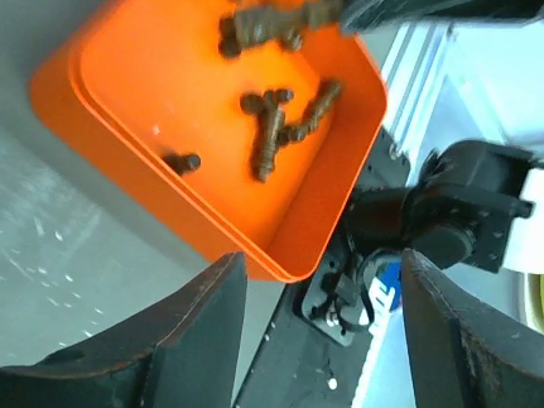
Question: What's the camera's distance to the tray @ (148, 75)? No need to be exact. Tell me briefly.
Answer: It's about 31 cm away.

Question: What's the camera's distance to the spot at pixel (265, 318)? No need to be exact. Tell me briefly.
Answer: It's about 36 cm away.

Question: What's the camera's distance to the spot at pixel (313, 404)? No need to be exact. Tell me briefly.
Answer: It's about 38 cm away.

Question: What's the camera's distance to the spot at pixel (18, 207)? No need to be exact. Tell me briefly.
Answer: It's about 26 cm away.

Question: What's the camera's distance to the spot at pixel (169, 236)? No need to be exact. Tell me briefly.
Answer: It's about 31 cm away.

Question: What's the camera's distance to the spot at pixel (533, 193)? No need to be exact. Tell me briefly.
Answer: It's about 30 cm away.

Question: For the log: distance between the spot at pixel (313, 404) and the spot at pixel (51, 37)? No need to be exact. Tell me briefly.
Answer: Best guess: 31 cm.

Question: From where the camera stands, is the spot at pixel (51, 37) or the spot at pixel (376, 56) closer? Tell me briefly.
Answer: The spot at pixel (51, 37) is nearer.

